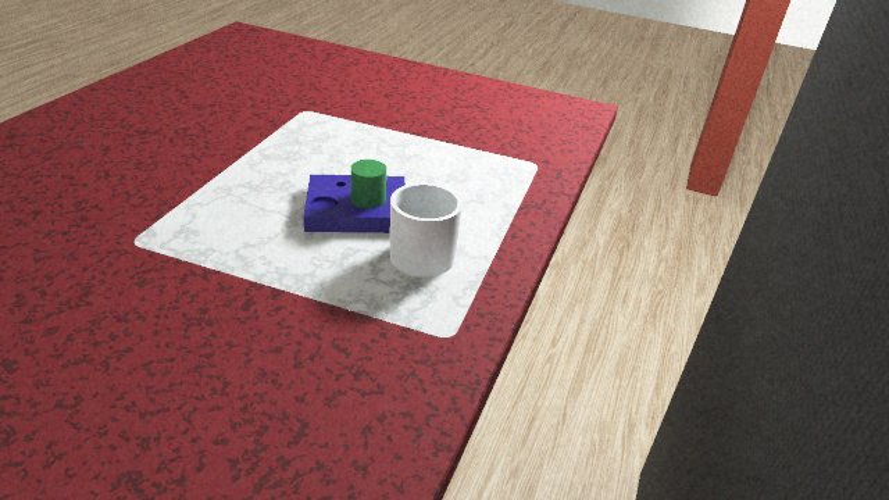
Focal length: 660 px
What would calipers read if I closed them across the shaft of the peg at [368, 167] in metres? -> 0.043
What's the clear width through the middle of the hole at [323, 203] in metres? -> 0.033
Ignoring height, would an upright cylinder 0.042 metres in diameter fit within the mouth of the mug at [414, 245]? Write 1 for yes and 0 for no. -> 1
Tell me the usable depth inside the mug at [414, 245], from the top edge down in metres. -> 0.072
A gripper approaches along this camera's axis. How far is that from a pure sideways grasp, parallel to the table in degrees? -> 36
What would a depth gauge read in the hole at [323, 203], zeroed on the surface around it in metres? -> 0.006
